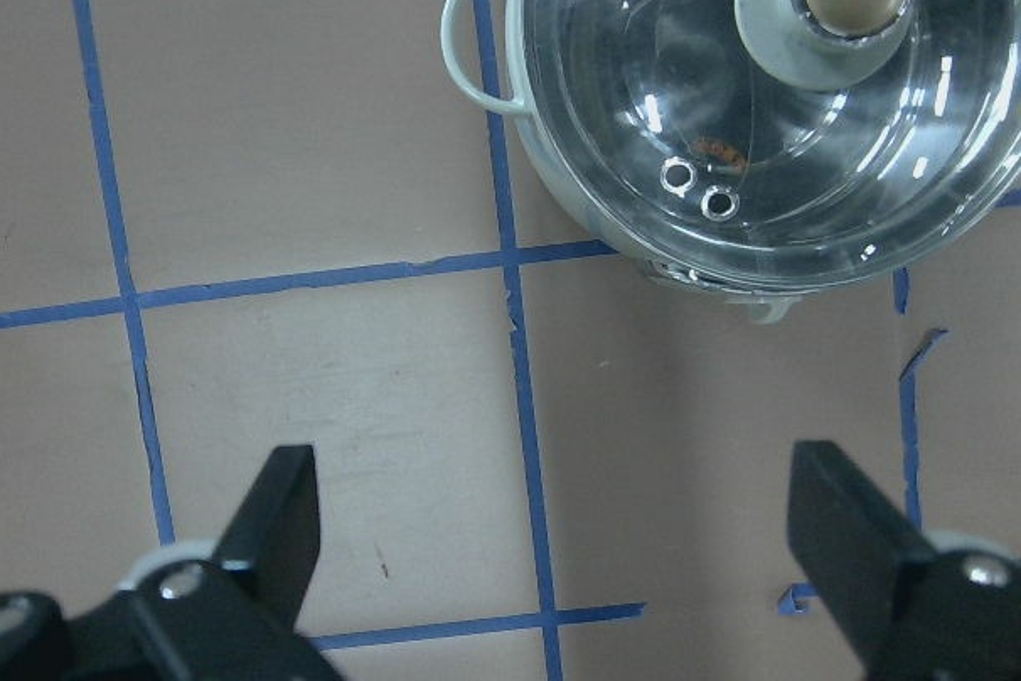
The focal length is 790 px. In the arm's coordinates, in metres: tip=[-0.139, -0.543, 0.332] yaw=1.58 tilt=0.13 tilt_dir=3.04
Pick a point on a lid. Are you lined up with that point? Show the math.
Lid: pixel (772, 56)
Going straight down, the gripper lands at: (519, 295)
Gap right in the picture: about 0.096 m
Gap up in the picture: about 0.110 m
Picture right, in the arm's axes = (cos(yaw), sin(yaw)) = (cos(1.58), sin(1.58)) = (-0.009, 1.000)
Picture up, in the arm's axes = (-sin(yaw), cos(yaw)) = (-1.000, -0.009)
Move = gap right * picture right + gap up * picture up = 0.096 * (-0.009, 1.000) + 0.110 * (-1.000, -0.009) = (-0.111, 0.095) m
New position = tip + move = (-0.139, -0.543) + (-0.111, 0.095) = (-0.250, -0.448) m
Length of the move = sqrt((-0.111)^2 + 0.095^2) = 0.146 m
Lined up (within 0.02 m)? 0.146 >= 0.02, so no
